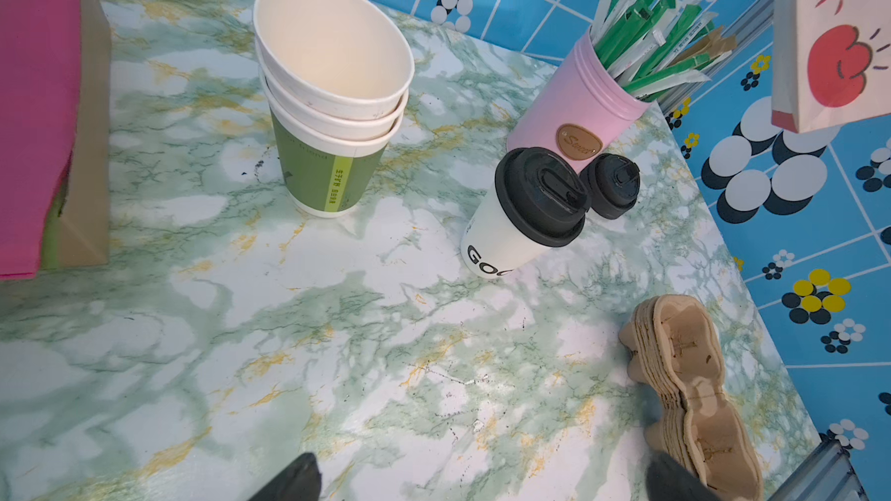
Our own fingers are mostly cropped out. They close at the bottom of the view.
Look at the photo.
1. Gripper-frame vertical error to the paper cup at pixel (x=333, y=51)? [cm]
up: 12
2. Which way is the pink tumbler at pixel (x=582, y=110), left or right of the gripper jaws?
right
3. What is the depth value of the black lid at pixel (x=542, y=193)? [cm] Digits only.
27
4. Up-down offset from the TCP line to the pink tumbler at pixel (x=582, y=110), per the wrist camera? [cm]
up: 8
